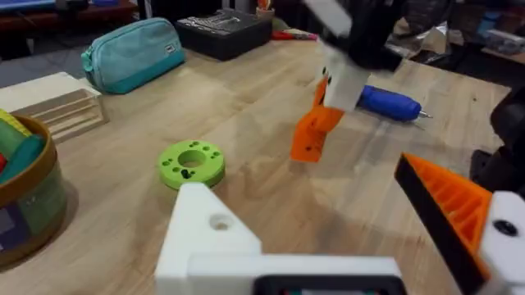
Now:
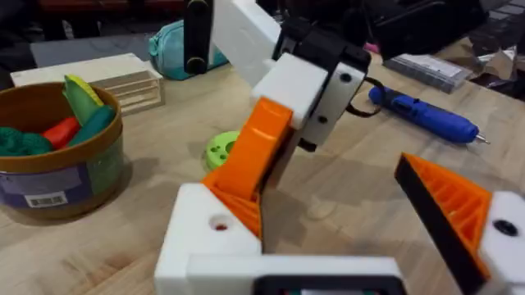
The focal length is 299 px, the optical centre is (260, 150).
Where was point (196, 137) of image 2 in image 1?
[146, 152]
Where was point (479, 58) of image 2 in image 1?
[416, 36]
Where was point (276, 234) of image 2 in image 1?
hidden
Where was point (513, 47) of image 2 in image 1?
[444, 23]
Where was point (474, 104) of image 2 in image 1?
[415, 81]
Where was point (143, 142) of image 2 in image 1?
[88, 166]
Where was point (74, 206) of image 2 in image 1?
[12, 251]
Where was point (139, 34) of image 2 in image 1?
[77, 47]
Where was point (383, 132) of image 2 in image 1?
hidden
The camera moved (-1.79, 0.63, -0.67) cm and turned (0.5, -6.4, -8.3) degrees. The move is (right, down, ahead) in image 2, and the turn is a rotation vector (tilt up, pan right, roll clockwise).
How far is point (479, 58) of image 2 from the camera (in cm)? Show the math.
Same point in image 1: (416, 36)
Lens distortion: small
Without the rotation = (416, 36) rotated by (-0.5, 6.4, 8.3) degrees = (477, 59)
Disparity in x = 477 - 479 = -2 px, too small to triangulate
Depth ~ 139.7 cm
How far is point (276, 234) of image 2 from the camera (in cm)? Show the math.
Same point in image 1: hidden, so can't triangulate
Depth ~ 34.1 cm
